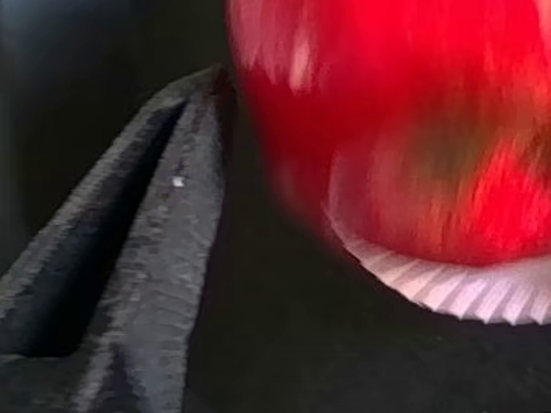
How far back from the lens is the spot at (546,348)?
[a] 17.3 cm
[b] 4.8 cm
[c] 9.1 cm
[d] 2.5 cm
a
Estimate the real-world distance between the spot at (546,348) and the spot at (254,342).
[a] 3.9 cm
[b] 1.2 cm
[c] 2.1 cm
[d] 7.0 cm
d
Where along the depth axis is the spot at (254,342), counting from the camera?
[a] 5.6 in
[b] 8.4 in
b
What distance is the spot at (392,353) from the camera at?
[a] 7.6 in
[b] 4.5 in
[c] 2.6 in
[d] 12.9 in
a
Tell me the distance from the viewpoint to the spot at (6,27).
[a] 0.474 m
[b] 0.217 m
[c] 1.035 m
b
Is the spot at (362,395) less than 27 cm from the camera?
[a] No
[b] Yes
b
